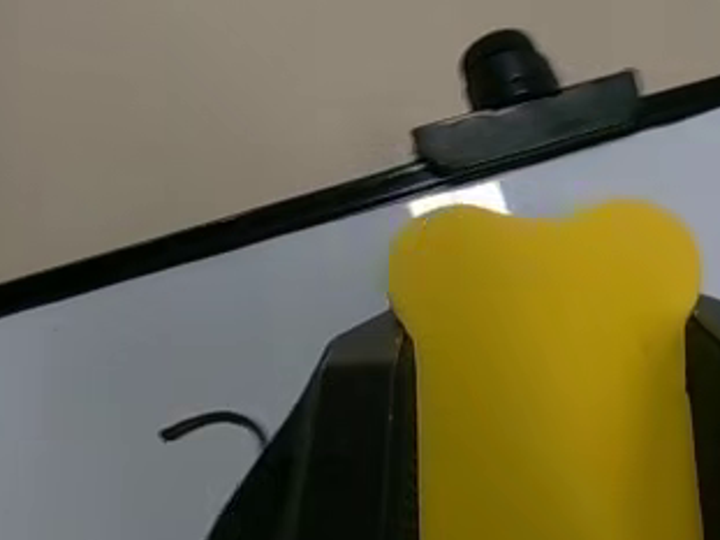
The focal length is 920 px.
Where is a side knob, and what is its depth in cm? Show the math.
Position in the image: (510, 68)
Opposite edges: (464, 78), (545, 57)
Size in the image = √((545 − 464)² + (78 − 57)²) = 84 px
Physical size ≈ 1.2 cm
Depth = focal length × physical size / size in the image = 920 × 1.2 / 84 = 13.1 cm
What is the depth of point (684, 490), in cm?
8.7
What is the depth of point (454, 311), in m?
0.09
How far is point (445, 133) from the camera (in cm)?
12.6
